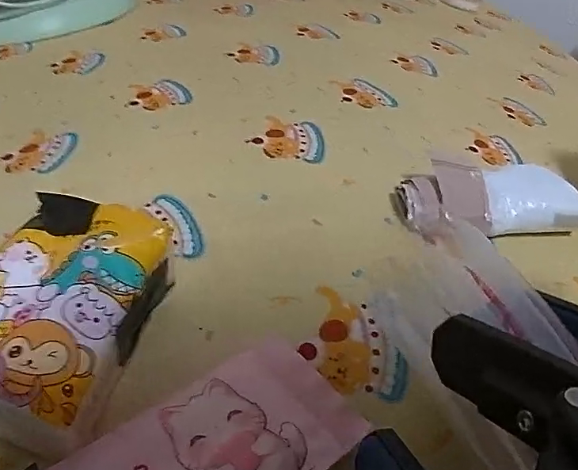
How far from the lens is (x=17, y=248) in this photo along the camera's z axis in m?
0.127

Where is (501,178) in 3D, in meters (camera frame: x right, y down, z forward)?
(0.094, -0.026, 0.200)

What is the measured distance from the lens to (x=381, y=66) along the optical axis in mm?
323

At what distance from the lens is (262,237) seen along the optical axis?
0.580 ft

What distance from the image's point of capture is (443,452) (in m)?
0.122

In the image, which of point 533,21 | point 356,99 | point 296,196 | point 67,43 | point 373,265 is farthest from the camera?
point 533,21

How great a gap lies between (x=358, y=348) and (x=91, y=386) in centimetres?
7.9

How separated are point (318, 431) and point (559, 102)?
353 mm

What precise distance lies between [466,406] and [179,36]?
31.4 cm

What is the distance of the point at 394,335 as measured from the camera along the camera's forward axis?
0.494 ft

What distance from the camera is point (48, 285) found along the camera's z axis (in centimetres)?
11.6

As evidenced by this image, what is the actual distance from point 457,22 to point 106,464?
0.520 metres

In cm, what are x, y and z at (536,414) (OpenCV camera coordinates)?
(5.1, 3.2, 8.4)

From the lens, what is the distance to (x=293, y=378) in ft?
0.409

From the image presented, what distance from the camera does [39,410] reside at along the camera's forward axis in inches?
3.57

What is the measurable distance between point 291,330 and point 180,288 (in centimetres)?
3.9

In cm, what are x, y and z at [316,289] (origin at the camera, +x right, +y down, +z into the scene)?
(0.9, 1.8, 16.0)

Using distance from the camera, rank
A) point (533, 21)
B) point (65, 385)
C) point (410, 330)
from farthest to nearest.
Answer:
point (533, 21) → point (410, 330) → point (65, 385)

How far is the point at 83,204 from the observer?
0.469ft

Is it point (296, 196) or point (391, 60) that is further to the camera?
point (391, 60)

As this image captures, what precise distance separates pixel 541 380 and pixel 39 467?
4.73 inches

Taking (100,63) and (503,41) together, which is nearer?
(100,63)
